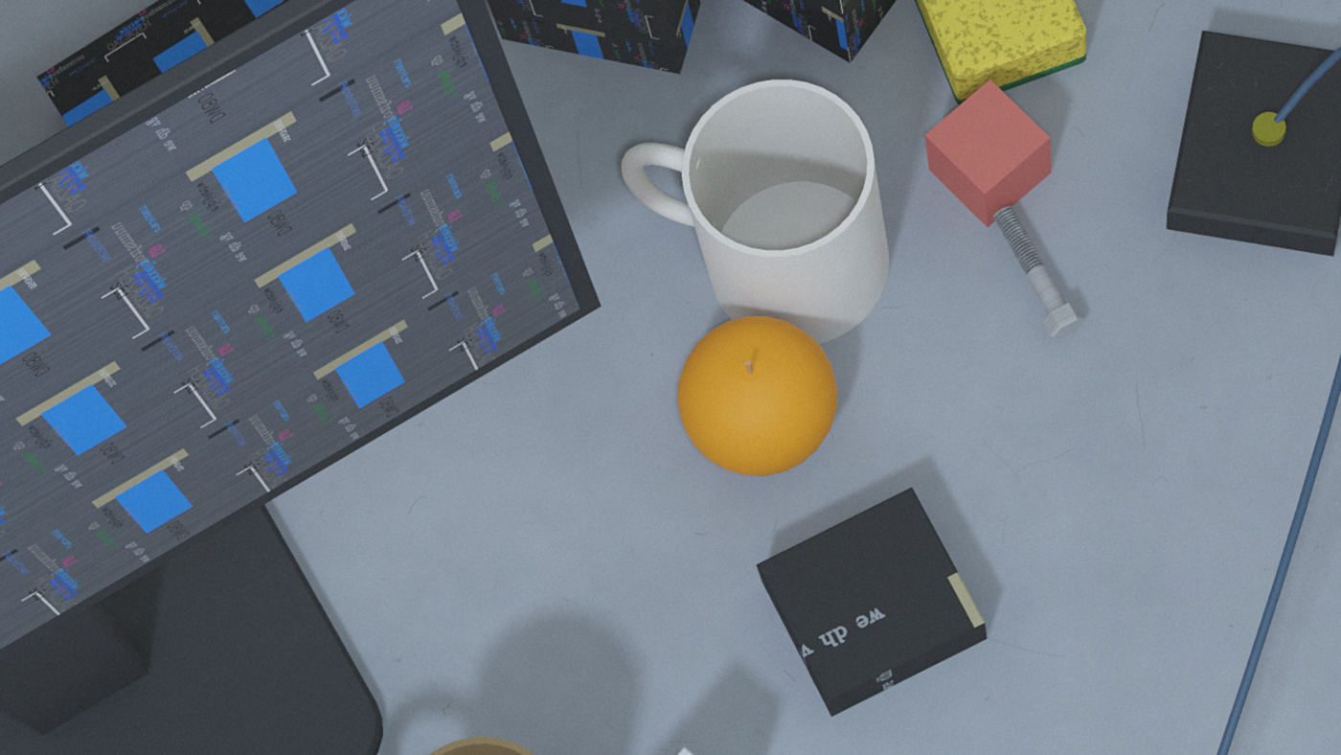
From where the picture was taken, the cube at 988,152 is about 154 cm away.
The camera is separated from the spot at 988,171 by 154 cm.
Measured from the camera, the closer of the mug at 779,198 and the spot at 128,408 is the spot at 128,408.
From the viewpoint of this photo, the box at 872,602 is 149 cm away.
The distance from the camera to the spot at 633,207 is 160 cm.
